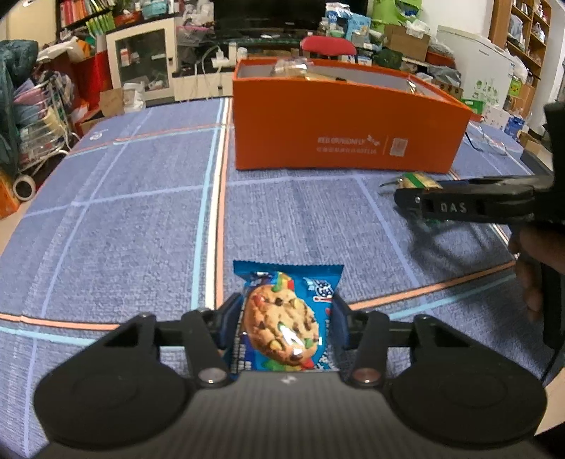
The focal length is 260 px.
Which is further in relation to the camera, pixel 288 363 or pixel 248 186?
pixel 248 186

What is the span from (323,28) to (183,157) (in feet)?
4.90

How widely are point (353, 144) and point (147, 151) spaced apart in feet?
0.90

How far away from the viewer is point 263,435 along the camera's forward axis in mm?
43

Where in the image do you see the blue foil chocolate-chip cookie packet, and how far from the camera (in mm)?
[288,318], 128 mm

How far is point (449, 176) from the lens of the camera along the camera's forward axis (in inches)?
12.58

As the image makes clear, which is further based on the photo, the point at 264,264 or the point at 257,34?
the point at 257,34

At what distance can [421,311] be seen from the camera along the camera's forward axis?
0.570 feet

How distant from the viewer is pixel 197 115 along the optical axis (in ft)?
1.35

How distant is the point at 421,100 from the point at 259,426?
307 mm

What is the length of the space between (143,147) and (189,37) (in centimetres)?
141.7

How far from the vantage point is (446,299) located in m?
0.18

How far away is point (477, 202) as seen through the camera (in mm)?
145

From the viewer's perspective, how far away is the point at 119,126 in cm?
39.3

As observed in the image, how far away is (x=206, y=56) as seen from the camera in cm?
126.1

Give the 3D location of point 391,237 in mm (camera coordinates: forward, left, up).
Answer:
(227, -89, -3)

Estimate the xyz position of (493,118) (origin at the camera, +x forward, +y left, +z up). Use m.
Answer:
(1.489, -1.602, 0.924)

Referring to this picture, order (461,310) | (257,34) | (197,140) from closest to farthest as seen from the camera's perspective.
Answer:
(461,310)
(197,140)
(257,34)
